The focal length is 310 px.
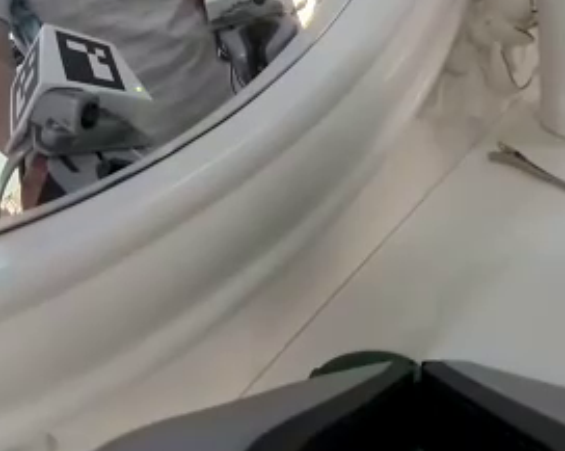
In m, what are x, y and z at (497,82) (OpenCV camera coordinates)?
(0.155, -0.113, 0.185)

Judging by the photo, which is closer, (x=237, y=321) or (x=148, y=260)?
(x=148, y=260)

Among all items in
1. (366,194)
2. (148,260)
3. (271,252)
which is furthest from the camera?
(366,194)

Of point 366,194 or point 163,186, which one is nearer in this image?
point 163,186

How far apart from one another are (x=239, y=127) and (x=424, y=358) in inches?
4.49

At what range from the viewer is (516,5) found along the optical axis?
0.152 m

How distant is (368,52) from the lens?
0.116 metres

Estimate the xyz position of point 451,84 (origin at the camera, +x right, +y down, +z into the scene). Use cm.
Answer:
(10.0, -9.1, 16.5)

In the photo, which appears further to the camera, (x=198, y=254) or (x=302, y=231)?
(x=302, y=231)

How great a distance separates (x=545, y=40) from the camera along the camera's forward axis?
0.140 meters

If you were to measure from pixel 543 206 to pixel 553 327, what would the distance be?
0.077 m

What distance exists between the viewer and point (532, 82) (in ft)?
0.648

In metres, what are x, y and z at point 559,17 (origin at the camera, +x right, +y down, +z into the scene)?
(0.161, -0.137, 0.120)

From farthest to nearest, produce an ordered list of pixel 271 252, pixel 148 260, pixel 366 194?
pixel 366 194 > pixel 271 252 > pixel 148 260

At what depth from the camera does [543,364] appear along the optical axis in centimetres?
8.6

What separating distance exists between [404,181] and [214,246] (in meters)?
0.111

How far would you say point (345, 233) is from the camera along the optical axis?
0.149 meters

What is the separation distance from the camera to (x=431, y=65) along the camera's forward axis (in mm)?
130

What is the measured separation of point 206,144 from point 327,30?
7.9 centimetres

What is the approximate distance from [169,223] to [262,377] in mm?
82

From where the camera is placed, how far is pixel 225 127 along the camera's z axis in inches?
4.68

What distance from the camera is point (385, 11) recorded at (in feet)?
0.385

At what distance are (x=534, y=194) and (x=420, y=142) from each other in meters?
0.078
